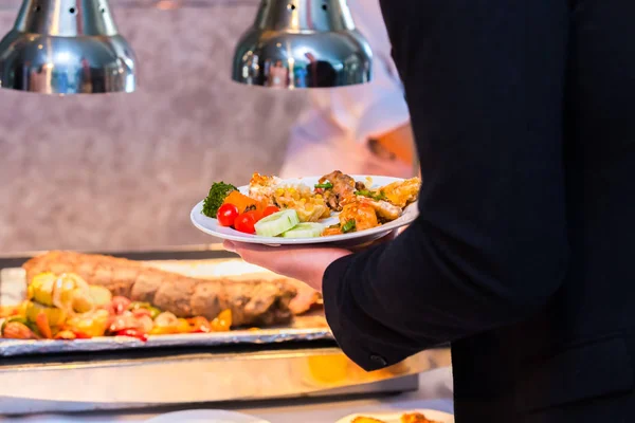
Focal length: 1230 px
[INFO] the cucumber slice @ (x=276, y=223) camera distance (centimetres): 142
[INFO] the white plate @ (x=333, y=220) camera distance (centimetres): 155
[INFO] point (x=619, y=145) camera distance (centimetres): 110
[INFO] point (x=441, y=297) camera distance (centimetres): 110
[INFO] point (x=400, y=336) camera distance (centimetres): 118
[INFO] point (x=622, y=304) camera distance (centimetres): 114
